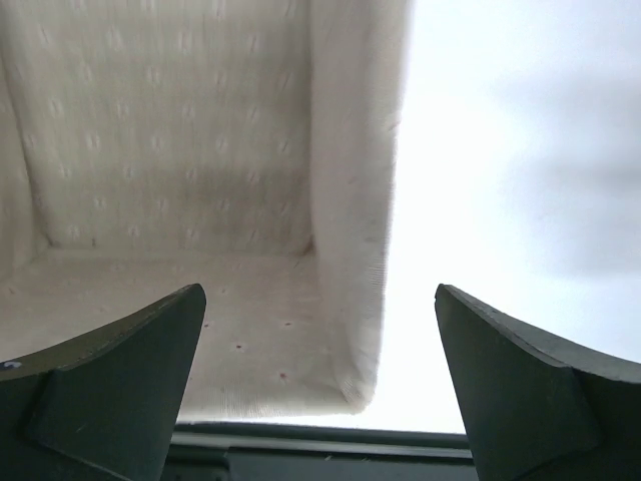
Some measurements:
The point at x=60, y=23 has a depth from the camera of 27.5cm.
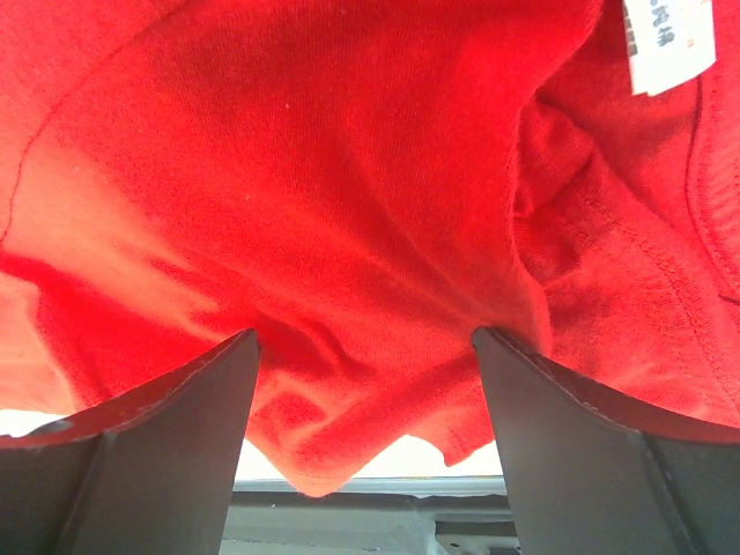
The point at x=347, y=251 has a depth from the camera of 12.3cm.
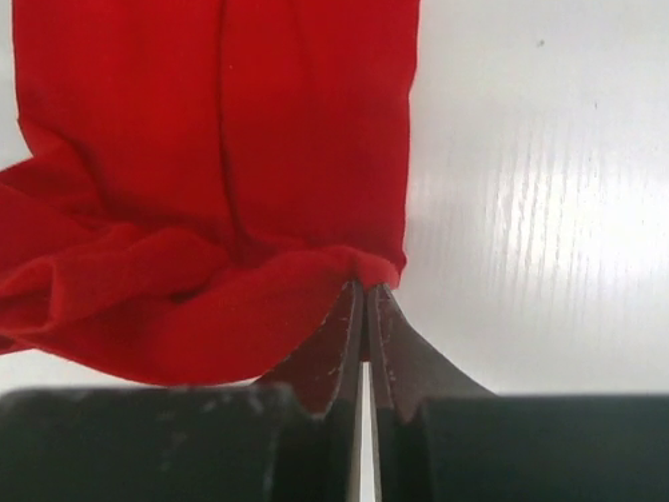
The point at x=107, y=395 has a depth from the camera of 3.5cm.
